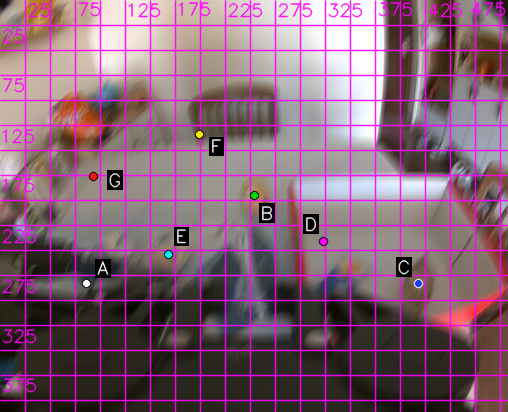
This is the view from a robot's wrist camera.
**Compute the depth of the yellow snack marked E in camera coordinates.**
Seen from the camera, the yellow snack marked E lies at a depth of 0.34 metres.

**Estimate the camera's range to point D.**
From where the picture was taken, point D is about 0.37 metres away.

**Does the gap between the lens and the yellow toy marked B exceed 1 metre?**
no

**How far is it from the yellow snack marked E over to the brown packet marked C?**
The distance of the yellow snack marked E from the brown packet marked C is about 0.35 metres.

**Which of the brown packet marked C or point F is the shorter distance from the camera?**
Comparing how far the brown packet marked C and point F are from the camera, the nearer is the brown packet marked C.

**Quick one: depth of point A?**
The range from the camera to point A is 0.35 metres.

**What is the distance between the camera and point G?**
Point G lies at roughly 0.66 metres from the camera.

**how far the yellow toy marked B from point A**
Going straight from the yellow toy marked B to point A covers 0.36 metres.

